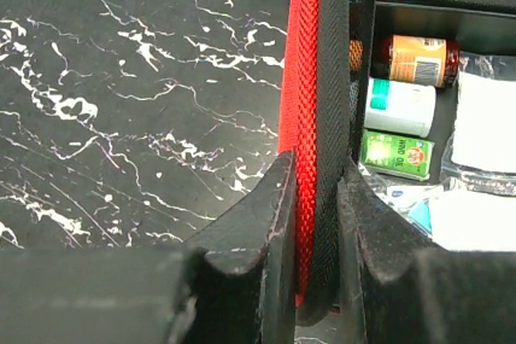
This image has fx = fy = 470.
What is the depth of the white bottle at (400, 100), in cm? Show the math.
Real size ~ 4.3 cm
Edge pixels: (396, 132), (403, 83)
Size in the image = sqrt((403 - 396)**2 + (132 - 83)**2) = 49 px
Distance = focal length * real size / size in the image = 470 * 4.3 / 49 = 41.2 cm
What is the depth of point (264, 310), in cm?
6.5
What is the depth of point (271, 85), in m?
0.465
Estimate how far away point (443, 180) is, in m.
0.411
